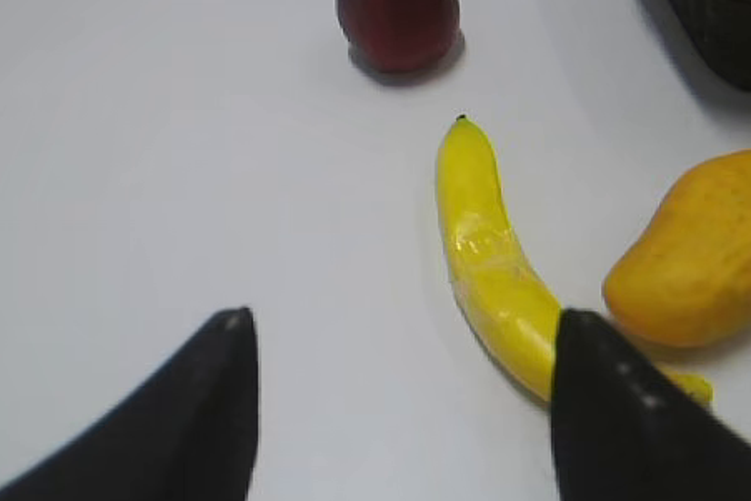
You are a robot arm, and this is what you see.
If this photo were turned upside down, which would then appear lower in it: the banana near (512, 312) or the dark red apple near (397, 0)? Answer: the dark red apple
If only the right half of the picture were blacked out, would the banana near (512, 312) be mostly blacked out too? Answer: yes
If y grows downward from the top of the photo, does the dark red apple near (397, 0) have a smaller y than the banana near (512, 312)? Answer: yes
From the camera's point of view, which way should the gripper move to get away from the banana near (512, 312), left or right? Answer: left
